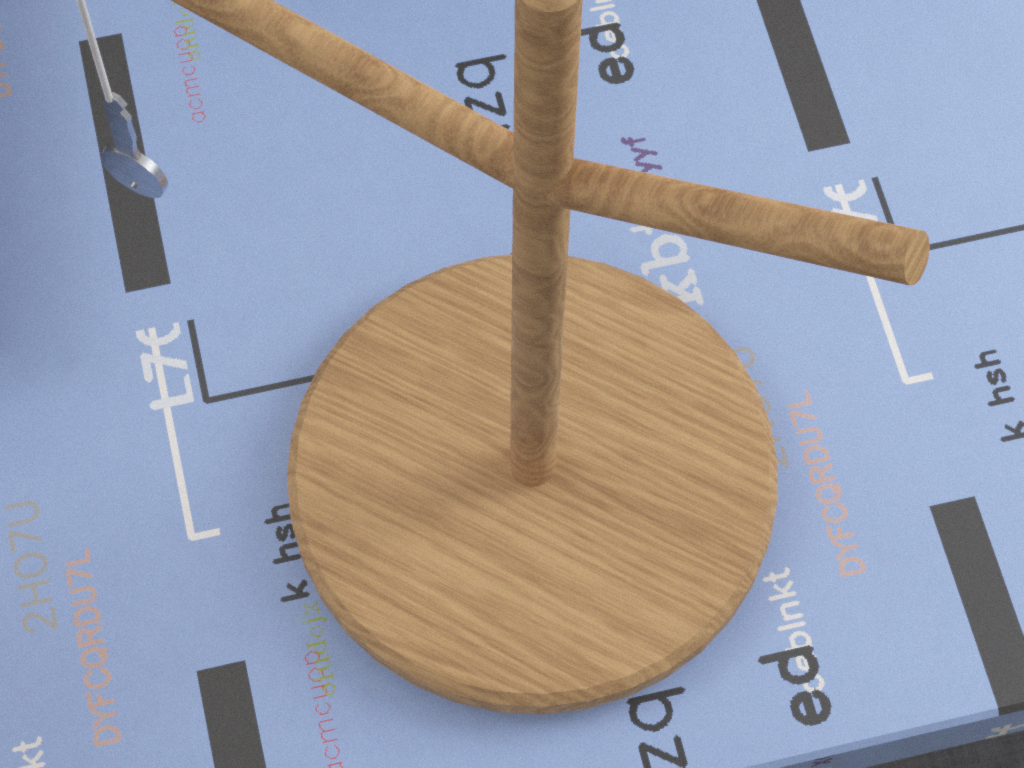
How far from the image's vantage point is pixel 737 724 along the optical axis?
0.675m

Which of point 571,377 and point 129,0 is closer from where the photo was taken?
point 571,377

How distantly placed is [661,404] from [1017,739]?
88.8 centimetres

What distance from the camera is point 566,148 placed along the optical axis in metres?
0.514

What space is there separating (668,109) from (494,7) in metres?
0.073

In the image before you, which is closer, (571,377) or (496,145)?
(496,145)

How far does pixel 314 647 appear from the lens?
0.685 m

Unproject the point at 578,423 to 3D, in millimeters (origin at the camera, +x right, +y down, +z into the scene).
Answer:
(21, 12, 702)

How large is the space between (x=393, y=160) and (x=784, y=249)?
284mm

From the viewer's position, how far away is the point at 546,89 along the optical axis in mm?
488

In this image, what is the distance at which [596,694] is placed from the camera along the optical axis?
0.667 m

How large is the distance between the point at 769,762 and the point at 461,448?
0.440 feet

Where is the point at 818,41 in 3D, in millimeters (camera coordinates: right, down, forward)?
(106, -119, 779)

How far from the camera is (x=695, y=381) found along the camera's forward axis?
0.708 meters

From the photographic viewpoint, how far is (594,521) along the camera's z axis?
0.688m

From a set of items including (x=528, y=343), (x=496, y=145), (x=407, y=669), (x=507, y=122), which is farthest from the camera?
(x=507, y=122)

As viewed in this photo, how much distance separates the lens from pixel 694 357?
0.712 m
